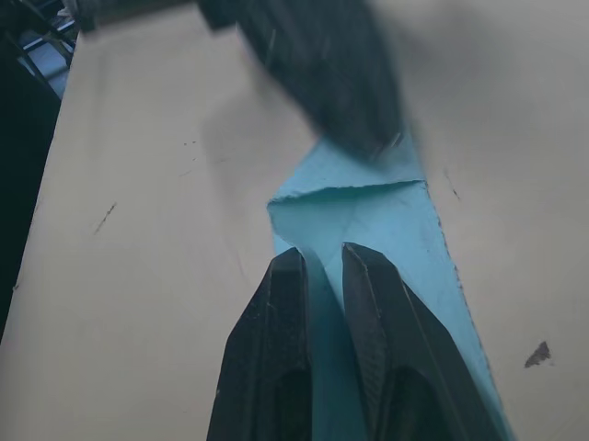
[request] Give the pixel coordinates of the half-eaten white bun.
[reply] not in the image
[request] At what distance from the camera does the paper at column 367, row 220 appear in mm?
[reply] 108 millimeters
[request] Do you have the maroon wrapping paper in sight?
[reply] no
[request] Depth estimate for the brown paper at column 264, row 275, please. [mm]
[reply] no brown paper in this image
